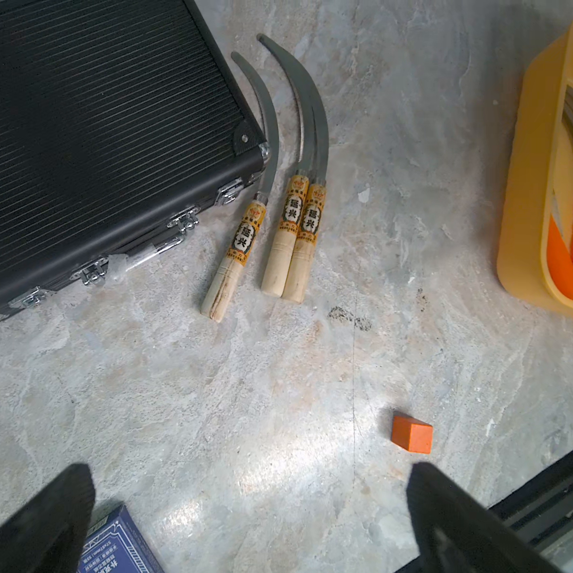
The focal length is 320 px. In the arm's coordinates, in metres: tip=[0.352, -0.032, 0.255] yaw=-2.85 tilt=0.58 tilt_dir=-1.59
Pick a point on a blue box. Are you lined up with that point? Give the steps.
Blue box: pixel (116, 552)
Going straight down, the gripper lands at: (203, 363)
Offset right in the image ≈ -0.078 m
Offset up in the image ≈ -0.155 m
Image right, in the arm's axes = (cos(yaw), sin(yaw)) = (cos(-2.85), sin(-2.85)) = (-0.958, -0.287)
Image up, in the arm's axes = (-sin(yaw), cos(yaw)) = (0.287, -0.958)
Move = offset right × image right + offset up × image up = -0.078 × (-0.958, -0.287) + (-0.155) × (0.287, -0.958) = (0.030, 0.171) m
New position = tip + move = (0.352, -0.032) + (0.030, 0.171) = (0.382, 0.139) m
Distance to move = √(0.030² + 0.171²) = 0.174 m
Lined up (within 0.02 m)? 0.174 ≥ 0.02, so no
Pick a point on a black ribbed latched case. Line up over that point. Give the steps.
Black ribbed latched case: pixel (40, 128)
Going straight down, the gripper lands at: (203, 363)
Offset right in the image ≈ -0.136 m
Offset up in the image ≈ 0.189 m
Image right, in the arm's axes = (cos(yaw), sin(yaw)) = (cos(-2.85), sin(-2.85)) = (-0.958, -0.287)
Image up, in the arm's axes = (-sin(yaw), cos(yaw)) = (0.287, -0.958)
Move = offset right × image right + offset up × image up = -0.136 × (-0.958, -0.287) + 0.189 × (0.287, -0.958) = (0.185, -0.142) m
New position = tip + move = (0.352, -0.032) + (0.185, -0.142) = (0.537, -0.174) m
Distance to move = √(0.185² + (-0.142)²) = 0.233 m
Lined up already (within 0.02 m)? 0.233 ≥ 0.02, so no
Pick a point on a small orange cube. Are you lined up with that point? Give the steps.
Small orange cube: pixel (412, 434)
Going straight down, the gripper lands at: (203, 363)
Offset right in the image ≈ 0.230 m
Offset up in the image ≈ -0.076 m
Image right, in the arm's axes = (cos(yaw), sin(yaw)) = (cos(-2.85), sin(-2.85)) = (-0.958, -0.287)
Image up, in the arm's axes = (-sin(yaw), cos(yaw)) = (0.287, -0.958)
Move = offset right × image right + offset up × image up = 0.230 × (-0.958, -0.287) + (-0.076) × (0.287, -0.958) = (-0.242, 0.007) m
New position = tip + move = (0.352, -0.032) + (-0.242, 0.007) = (0.110, -0.025) m
Distance to move = √((-0.242)² + 0.007²) = 0.242 m
Lined up (within 0.02 m)? 0.242 ≥ 0.02, so no
